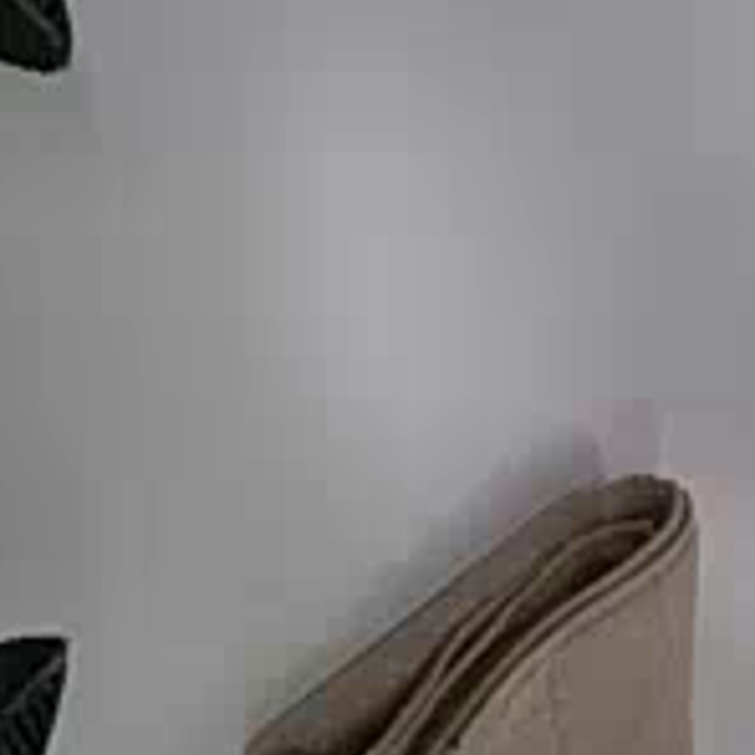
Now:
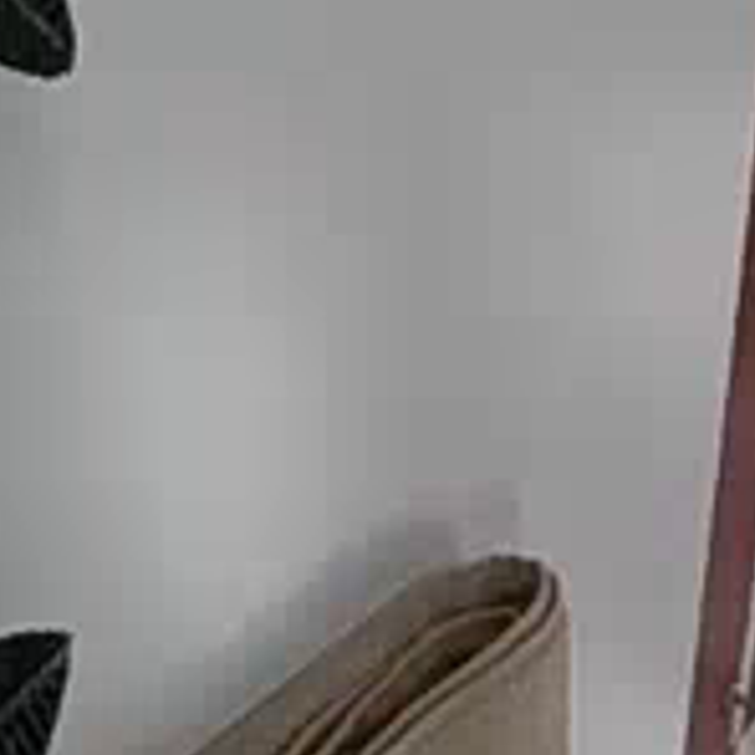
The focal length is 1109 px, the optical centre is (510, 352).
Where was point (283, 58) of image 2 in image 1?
[449, 68]
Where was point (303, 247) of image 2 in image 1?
[466, 228]
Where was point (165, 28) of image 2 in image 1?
[347, 62]
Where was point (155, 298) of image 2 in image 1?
[340, 289]
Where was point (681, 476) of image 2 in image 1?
out of view
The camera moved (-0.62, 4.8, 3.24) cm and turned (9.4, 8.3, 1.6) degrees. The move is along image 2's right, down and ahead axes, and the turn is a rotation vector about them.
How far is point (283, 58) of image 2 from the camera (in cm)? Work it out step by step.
In image 1: (449, 68)
Lens distortion: small
With the camera's turn undone = (449, 68) rotated by (-9.4, -8.3, -1.6) degrees = (284, 256)
Disparity in y = 256 - 58 = 198 px
Pixels from centre = 256 - 352 = -96 px
Depth = (focal length × move down - pixels from centre × move ahead) / disparity = (1109 × 4.8 - (-96) × 3.24) / 198 = (5323.2 - (-311.04)) / 198 = 5634.24 / 198 = 28.5 cm
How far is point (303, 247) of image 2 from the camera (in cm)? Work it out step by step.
In image 1: (466, 228)
Lens distortion: small
With the camera's turn undone = (466, 228) rotated by (-9.4, -8.3, -1.6) degrees = (302, 414)
Disparity in y = 414 - 247 = 167 px
Pixels from centre = 414 - 352 = 62 px
Depth = (focal length × move down - pixels from centre × move ahead) / disparity = (1109 × 4.8 - 62 × 3.24) / 167 = (5323.2 - 200.88) / 167 = 5122.32 / 167 = 30.7 cm
